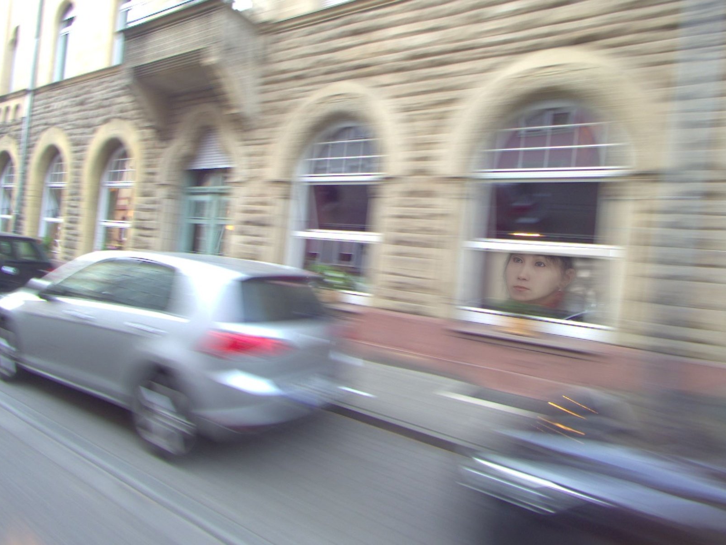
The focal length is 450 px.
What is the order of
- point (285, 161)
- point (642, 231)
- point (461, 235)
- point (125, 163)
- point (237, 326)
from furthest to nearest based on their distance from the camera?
point (125, 163) → point (285, 161) → point (461, 235) → point (642, 231) → point (237, 326)

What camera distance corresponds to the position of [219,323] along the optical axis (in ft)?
10.7

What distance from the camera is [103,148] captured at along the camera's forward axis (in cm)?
1141

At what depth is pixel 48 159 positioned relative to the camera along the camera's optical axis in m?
13.4

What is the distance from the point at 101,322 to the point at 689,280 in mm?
5633

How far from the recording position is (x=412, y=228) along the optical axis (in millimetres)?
6384

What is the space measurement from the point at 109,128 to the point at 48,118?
330 cm

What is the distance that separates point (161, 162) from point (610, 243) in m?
8.79

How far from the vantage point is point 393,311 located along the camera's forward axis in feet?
21.3

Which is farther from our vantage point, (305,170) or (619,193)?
(305,170)

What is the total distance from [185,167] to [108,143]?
9.38 feet

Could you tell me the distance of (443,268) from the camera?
6.11 m

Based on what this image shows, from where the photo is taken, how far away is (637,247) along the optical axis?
4.82 metres

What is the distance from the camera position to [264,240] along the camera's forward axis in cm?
803

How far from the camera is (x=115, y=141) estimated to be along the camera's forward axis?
11145mm

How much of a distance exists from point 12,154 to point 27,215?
234 centimetres

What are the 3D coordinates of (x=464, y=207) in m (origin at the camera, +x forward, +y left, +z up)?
(6.08, -1.40, 0.86)

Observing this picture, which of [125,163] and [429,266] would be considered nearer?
[429,266]

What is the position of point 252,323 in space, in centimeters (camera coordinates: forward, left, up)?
(326, 79, -35)

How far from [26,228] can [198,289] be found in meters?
13.2

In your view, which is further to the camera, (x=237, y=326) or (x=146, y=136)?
(x=146, y=136)

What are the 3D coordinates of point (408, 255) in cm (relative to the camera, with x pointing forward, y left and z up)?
(642, -66, 23)

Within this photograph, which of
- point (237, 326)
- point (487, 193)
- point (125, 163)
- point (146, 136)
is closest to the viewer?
point (237, 326)
